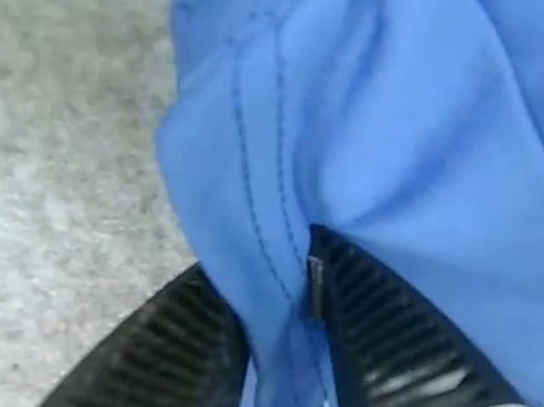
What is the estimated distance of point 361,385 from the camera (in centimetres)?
8.8

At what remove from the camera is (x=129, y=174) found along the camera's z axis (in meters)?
0.11

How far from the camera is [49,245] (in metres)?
0.12

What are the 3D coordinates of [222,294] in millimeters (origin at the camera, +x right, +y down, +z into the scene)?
(-8, 16, 108)

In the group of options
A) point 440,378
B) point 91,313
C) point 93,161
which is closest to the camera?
point 440,378

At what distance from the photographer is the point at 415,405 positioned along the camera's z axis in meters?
0.08

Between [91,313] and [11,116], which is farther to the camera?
[91,313]

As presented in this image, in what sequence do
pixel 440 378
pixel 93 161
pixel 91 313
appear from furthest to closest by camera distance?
pixel 91 313 > pixel 93 161 > pixel 440 378

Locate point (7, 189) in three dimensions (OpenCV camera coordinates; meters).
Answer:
(-0.048, -0.003, 0.116)

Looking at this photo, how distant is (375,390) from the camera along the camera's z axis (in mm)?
87

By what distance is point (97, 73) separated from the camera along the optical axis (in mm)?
98

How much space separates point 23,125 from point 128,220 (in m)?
0.02

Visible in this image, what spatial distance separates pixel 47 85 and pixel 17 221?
0.03 m

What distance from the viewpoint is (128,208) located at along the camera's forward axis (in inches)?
4.48

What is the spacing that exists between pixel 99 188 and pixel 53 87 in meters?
0.02

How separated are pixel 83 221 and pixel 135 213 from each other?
0.035 ft

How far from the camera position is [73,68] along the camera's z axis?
9.8cm

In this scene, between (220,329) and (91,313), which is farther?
(91,313)

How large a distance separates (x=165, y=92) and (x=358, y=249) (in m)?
0.04

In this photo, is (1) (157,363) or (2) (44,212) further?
(2) (44,212)

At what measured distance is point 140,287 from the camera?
127mm

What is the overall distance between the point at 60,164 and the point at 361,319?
5.9 cm

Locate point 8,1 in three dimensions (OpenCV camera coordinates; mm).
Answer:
(-39, -30, 93)
